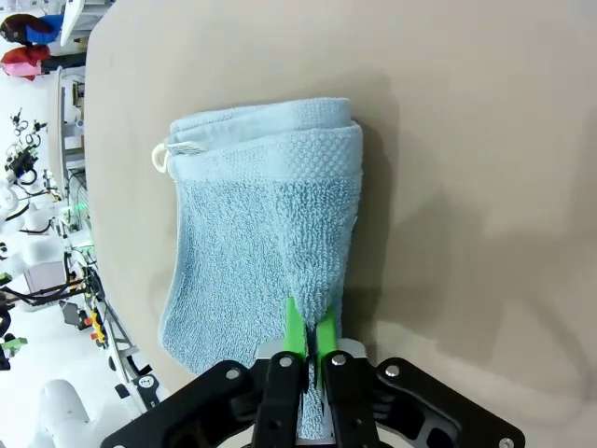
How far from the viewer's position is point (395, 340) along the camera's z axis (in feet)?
0.488

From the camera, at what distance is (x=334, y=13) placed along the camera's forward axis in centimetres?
13.5

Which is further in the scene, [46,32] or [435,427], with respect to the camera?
[46,32]

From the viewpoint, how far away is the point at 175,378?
41.7 centimetres

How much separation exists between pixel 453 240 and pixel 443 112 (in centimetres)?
4.8

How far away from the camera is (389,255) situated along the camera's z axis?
14.3cm

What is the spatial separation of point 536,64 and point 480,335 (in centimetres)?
10.3

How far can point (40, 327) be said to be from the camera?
3.239m

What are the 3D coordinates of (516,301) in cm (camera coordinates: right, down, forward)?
(7.9, 2.7, 10.5)

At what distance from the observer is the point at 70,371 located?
2810 mm

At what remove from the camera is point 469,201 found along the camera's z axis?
0.371 feet

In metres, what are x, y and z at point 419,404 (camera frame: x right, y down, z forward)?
(0.033, 0.049, 0.082)

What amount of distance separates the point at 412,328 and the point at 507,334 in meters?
0.044

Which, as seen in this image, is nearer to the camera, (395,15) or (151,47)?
(395,15)

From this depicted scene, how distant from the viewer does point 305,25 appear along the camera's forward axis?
0.148 meters

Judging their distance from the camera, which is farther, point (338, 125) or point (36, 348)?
point (36, 348)

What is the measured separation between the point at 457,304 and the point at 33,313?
16.316ft
